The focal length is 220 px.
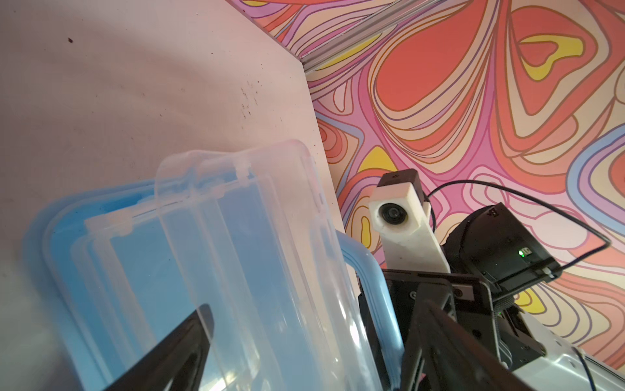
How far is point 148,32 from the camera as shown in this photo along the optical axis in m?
0.238

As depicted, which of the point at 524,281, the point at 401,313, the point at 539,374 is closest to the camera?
the point at 401,313

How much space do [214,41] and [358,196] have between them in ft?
1.676

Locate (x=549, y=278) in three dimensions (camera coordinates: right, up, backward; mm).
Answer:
(190, -65, -176)

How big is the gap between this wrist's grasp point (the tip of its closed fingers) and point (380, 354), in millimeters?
66

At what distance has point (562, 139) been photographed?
1.568 ft

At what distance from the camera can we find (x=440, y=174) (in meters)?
0.582

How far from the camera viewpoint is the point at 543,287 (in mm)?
520

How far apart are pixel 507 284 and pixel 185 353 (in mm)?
243

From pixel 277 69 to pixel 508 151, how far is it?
570 mm

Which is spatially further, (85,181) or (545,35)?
(545,35)

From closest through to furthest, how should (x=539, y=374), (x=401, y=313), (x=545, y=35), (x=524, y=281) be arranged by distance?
(x=401, y=313)
(x=524, y=281)
(x=539, y=374)
(x=545, y=35)

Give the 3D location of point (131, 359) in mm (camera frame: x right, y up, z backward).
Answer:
(-137, -117, -163)

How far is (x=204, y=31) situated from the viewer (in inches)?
12.35

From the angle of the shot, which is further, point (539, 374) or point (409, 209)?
point (539, 374)

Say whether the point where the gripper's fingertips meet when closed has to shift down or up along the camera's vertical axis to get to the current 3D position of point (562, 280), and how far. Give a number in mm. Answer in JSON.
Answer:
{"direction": "down", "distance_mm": 139}

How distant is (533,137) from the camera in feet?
1.631

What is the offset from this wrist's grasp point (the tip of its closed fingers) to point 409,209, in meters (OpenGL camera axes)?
(0.069, 0.040, -0.063)

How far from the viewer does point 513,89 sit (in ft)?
1.647

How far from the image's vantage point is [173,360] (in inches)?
2.70

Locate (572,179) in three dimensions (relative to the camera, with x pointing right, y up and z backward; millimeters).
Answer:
(567, 28, -479)

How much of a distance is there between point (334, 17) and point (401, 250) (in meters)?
0.587

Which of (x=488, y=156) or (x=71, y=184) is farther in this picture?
(x=488, y=156)

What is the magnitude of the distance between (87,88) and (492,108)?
27.98 inches

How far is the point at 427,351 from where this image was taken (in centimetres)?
8.8

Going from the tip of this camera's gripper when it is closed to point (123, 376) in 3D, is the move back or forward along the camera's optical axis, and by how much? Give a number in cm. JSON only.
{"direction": "back", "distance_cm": 3.5}

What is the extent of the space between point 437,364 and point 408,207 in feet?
0.303
